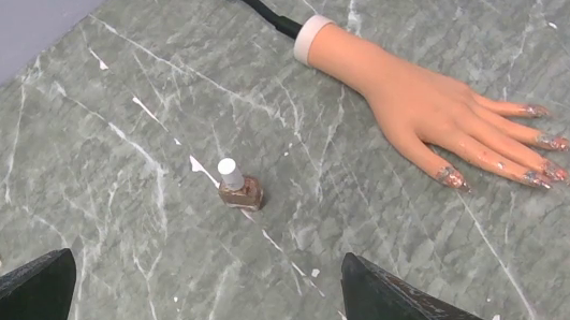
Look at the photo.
I need to move sideways to line up with the small bottle at (238, 189), and the move is 0.015 m right.
Counting only the direction the gripper points, the small bottle at (238, 189) is ahead of the jaw tips by 0.190 m.
